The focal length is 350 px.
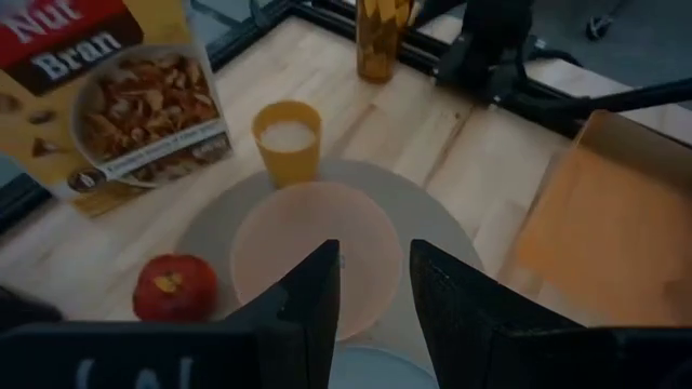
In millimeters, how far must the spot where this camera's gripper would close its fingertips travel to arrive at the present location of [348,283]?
304

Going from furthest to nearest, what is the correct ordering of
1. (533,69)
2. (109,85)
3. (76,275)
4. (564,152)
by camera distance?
(533,69) → (564,152) → (76,275) → (109,85)

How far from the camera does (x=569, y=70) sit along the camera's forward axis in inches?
24.95

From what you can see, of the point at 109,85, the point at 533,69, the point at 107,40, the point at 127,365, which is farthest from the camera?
the point at 533,69

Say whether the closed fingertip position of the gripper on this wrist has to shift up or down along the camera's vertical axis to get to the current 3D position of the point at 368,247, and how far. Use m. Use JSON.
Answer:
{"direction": "down", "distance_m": 0.040}

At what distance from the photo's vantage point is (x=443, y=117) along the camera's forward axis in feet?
1.82

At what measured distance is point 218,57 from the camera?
0.58 m

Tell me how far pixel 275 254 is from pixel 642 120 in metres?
0.63

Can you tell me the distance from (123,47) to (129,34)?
0.045ft

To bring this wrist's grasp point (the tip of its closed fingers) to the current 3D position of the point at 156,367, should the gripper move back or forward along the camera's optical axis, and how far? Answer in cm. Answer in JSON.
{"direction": "back", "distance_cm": 7.4}

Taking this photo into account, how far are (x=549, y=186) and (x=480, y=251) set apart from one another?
0.502ft

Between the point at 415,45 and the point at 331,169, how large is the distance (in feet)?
1.01

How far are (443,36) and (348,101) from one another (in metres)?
0.25

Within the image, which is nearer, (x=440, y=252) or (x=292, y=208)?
(x=440, y=252)

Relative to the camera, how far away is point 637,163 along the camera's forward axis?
505 mm

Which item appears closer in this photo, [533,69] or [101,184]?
[101,184]

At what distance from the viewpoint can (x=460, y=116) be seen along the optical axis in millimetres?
559

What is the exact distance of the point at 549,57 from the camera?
649 mm

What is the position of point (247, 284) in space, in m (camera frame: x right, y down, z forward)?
(-0.100, 0.087, 0.348)

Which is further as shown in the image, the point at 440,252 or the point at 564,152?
the point at 564,152

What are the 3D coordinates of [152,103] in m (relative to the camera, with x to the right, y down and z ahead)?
(-0.213, -0.103, 0.380)

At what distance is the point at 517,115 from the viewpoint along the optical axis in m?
0.57

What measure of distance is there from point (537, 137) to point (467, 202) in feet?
0.60

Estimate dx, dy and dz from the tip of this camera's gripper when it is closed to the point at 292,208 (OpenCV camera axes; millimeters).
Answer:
(-73, -7, 286)

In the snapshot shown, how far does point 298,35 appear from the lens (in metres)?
0.65

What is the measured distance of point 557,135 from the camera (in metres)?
0.55

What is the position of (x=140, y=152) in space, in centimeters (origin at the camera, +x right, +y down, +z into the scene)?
(-24.6, -5.3, 41.2)
